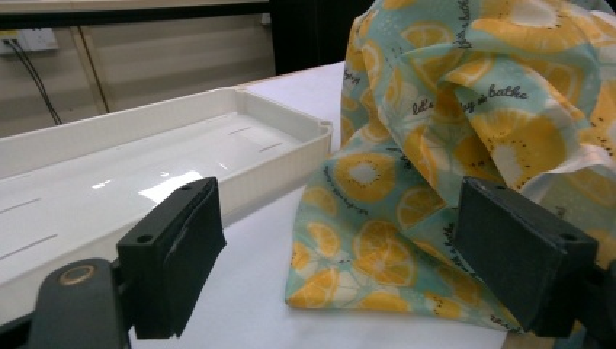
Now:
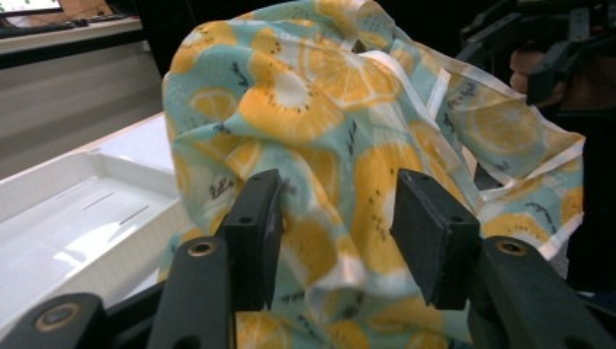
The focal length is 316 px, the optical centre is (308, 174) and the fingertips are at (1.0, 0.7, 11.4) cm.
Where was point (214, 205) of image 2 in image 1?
[413, 120]
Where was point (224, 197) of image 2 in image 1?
[423, 114]
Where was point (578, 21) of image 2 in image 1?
out of view
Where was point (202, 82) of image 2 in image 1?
[420, 15]
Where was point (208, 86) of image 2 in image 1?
[424, 20]
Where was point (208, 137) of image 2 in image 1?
[443, 51]
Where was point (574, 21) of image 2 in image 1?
out of view
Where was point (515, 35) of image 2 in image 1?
out of view
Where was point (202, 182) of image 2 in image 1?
[408, 98]
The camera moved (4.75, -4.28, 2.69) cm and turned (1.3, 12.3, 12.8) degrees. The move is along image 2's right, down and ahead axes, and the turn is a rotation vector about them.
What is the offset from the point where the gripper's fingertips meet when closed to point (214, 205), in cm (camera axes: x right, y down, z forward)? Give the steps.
Match in image 1: (413, 120)
Lens distortion: small
Corrected for the turn = (413, 120) rotated by (-1.3, -12.3, -12.8) degrees = (329, 116)
Shift in x = 329 - 214 = 115 px
Pixels from centre = 329 - 308 = 21 px
Depth = (focal length * move right - pixels from centre * move ahead) / shift = (316 * 4.75 - 21 * 2.69) / 115 = (1501 - 56.49) / 115 = 1444.51 / 115 = 12.6 cm
Right of the camera = (x - centre x) * depth / focal length = (214 - 308) * 12.6 / 316 = -3.7 cm
Down from the camera = (y - centre y) * depth / focal length = (205 - 174) * 12.6 / 316 = 1.2 cm
From the fingertips = (right, down, depth) - fingertips = (-3.7, 1.2, 12.6) - (1.0, 0.7, 11.4) = (-4.7, 0.5, 1.2) cm
Would closing now pinch that exact spot? maybe
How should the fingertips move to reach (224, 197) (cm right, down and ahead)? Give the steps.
Match in image 1: (423, 114)
Lens distortion: small
Corrected for the turn = (423, 114) rotated by (-1.3, -12.3, -12.8) degrees = (337, 109)
Shift in x = 337 - 224 = 113 px
Pixels from centre = 337 - 308 = 29 px
Depth = (focal length * move right - pixels from centre * move ahead) / shift = (316 * 4.75 - 29 * 2.69) / 113 = (1501 - 78.01) / 113 = 1422.99 / 113 = 12.6 cm
Right of the camera = (x - centre x) * depth / focal length = (224 - 308) * 12.6 / 316 = -3.3 cm
Down from the camera = (y - centre y) * depth / focal length = (197 - 174) * 12.6 / 316 = 0.9 cm
From the fingertips = (right, down, depth) - fingertips = (-3.3, 0.9, 12.6) - (1.0, 0.7, 11.4) = (-4.3, 0.2, 1.2) cm
Would closing now pinch that exact spot? maybe
